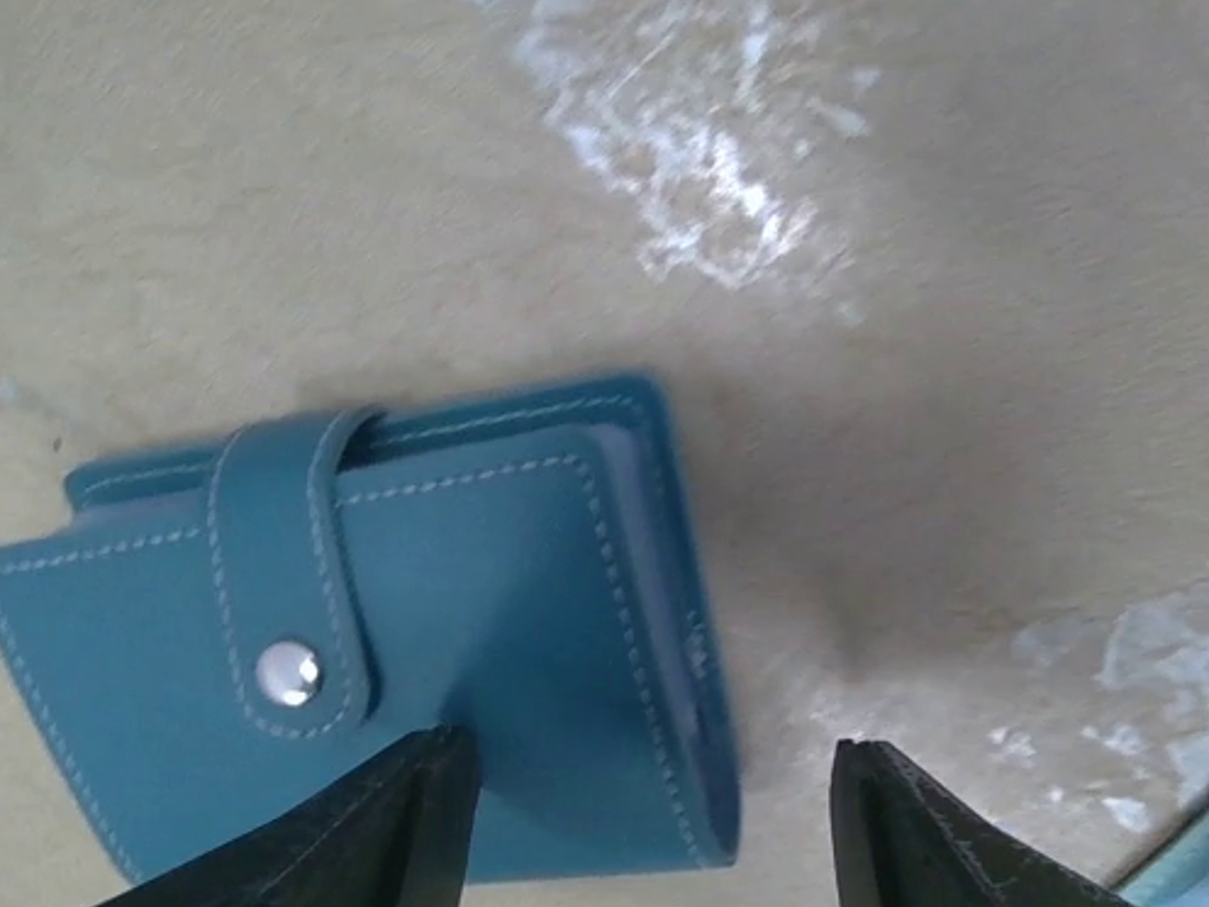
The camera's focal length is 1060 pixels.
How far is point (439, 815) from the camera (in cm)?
12.9
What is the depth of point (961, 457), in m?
0.152
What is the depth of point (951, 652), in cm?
16.3
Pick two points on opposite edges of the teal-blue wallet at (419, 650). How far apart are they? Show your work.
True span ≈ 10.8 cm
Opposite edges: (22, 698), (707, 616)
Span in pixels = √((707 - 22)² + (698 - 616)²) = 690 px
